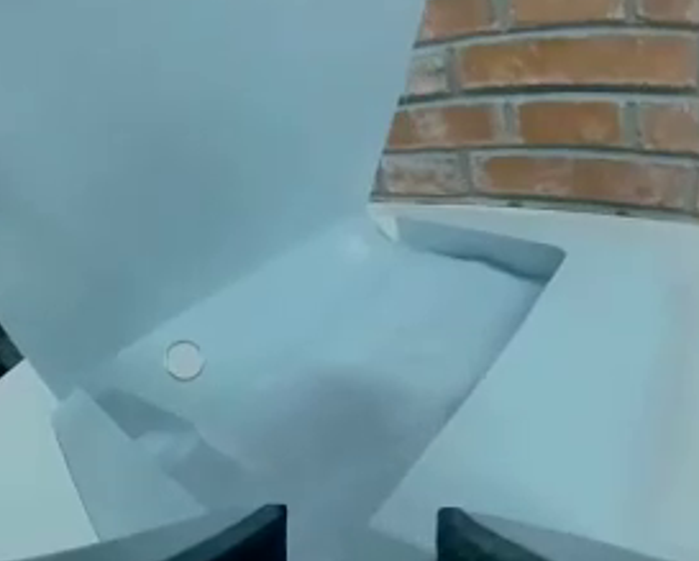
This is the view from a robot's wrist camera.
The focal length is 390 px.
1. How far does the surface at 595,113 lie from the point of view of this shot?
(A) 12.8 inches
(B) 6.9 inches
A
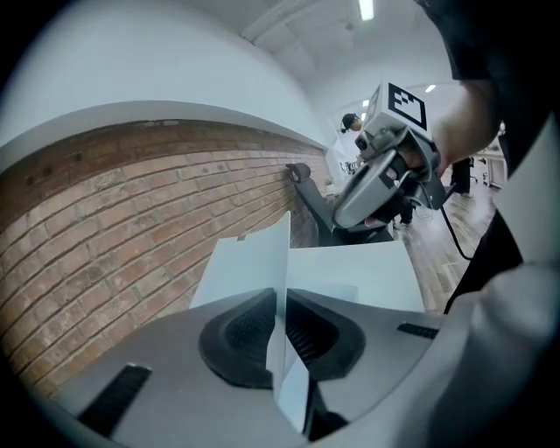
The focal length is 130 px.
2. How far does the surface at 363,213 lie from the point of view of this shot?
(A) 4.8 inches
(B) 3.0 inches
A
